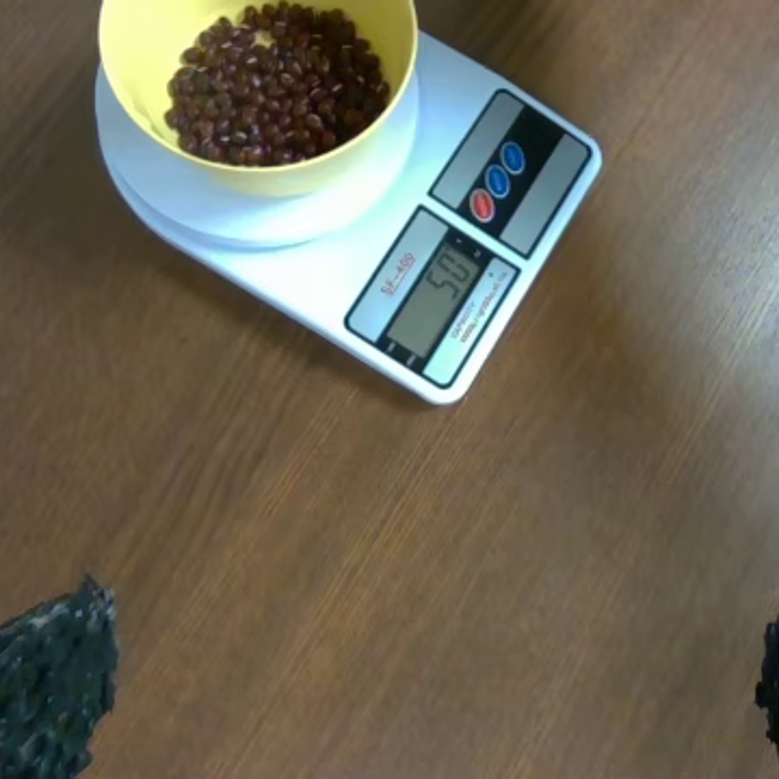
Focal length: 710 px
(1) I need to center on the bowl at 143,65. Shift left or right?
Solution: That's left.
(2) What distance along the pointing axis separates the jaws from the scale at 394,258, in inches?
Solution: Roughly 9.5 inches.
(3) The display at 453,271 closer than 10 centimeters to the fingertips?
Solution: No
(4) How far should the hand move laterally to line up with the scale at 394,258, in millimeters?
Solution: Estimate: 25 millimeters to the left.
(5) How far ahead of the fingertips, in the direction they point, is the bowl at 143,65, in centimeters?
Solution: 23.9 centimeters ahead.
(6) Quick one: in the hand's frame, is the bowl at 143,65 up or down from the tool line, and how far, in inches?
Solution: It's 2.6 inches up.
